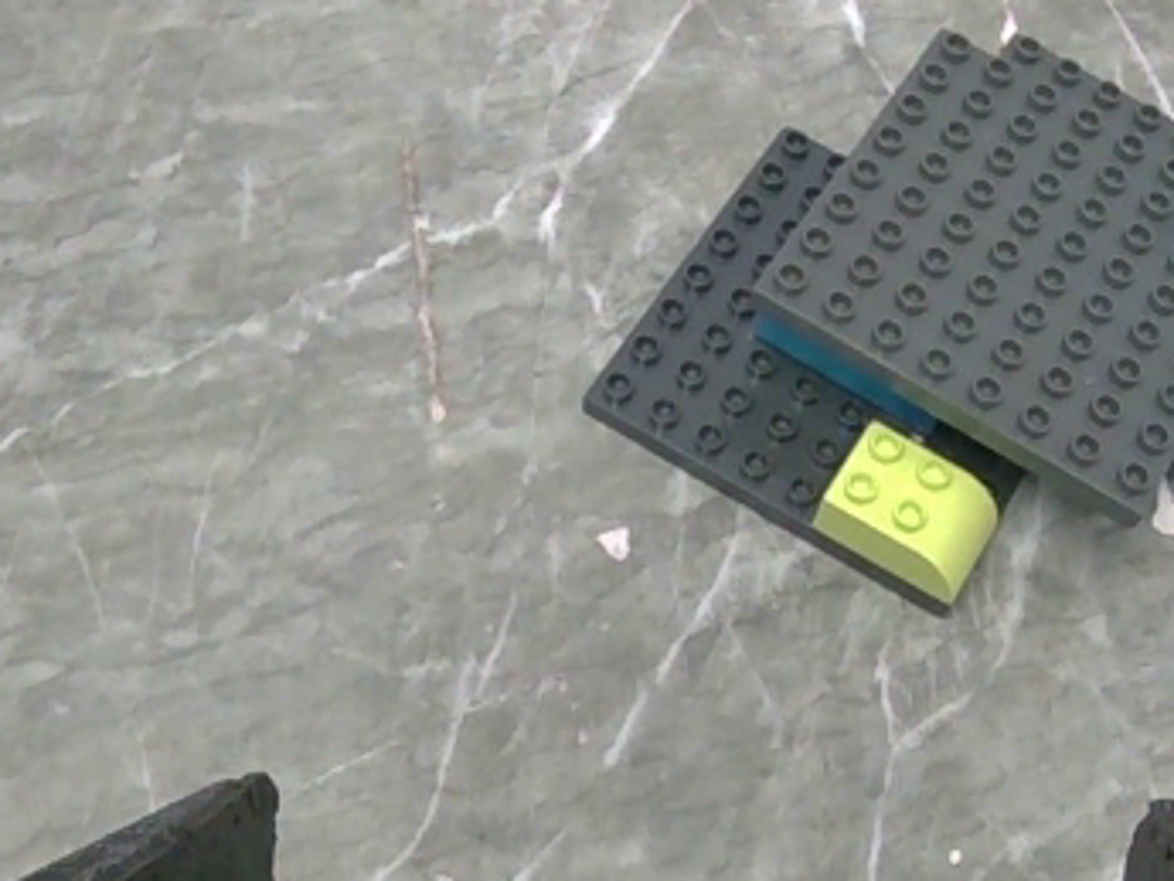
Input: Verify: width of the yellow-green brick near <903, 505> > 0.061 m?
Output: No.
